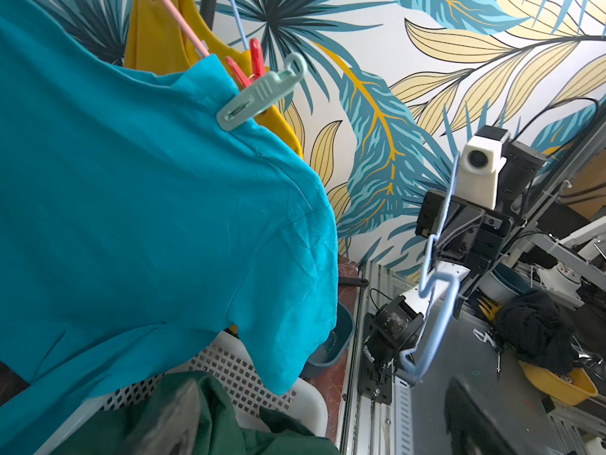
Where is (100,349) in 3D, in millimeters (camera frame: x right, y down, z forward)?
(-262, 148, 396)

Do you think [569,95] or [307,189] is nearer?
[307,189]

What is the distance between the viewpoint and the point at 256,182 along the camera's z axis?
0.218 meters

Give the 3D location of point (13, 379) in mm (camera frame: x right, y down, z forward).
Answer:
(-385, 189, 414)

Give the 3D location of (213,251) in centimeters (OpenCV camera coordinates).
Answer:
(-8.2, 2.1, 27.7)

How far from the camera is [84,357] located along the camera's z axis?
0.389 meters

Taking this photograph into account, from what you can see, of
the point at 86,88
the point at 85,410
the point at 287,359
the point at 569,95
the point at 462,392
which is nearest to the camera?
the point at 462,392

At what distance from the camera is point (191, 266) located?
29.8cm

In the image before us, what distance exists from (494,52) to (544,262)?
0.992 m

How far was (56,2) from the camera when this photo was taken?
1.736 ft

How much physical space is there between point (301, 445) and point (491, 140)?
0.390 m

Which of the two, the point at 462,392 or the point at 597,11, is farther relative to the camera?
the point at 597,11

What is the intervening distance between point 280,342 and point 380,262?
0.703 m

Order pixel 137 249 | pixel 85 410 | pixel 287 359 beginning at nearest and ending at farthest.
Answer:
pixel 287 359 < pixel 137 249 < pixel 85 410

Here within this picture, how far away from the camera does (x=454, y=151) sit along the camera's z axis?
2.272ft

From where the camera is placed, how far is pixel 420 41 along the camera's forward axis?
60.5cm

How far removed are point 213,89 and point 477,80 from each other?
2.138ft

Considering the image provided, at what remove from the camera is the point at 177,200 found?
9.89 inches

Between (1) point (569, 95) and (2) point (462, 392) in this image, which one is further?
(1) point (569, 95)

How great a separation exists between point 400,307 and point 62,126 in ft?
1.827

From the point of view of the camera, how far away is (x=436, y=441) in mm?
532

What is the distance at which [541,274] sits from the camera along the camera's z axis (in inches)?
46.20

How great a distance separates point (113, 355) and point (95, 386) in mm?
47
